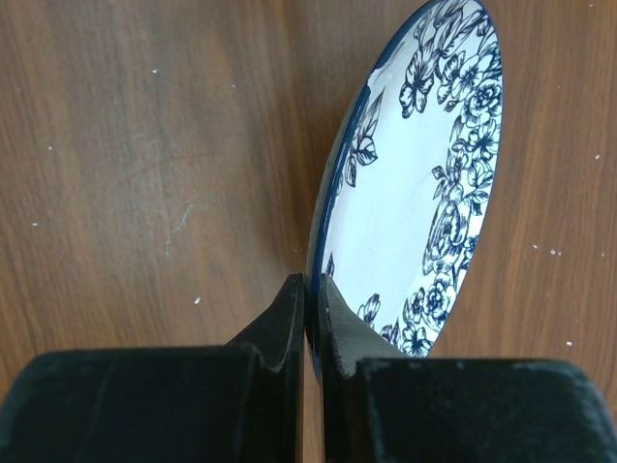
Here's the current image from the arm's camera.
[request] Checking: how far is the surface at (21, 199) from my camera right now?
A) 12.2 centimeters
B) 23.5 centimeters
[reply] B
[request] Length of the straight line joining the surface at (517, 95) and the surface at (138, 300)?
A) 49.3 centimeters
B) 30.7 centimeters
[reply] B
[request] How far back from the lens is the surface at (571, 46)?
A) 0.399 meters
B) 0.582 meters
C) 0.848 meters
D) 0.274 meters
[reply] D
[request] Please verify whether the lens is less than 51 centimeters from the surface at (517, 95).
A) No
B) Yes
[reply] B
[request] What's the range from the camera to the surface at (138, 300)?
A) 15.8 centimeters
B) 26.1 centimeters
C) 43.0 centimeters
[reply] B
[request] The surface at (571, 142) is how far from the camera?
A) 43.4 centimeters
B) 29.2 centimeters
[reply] B
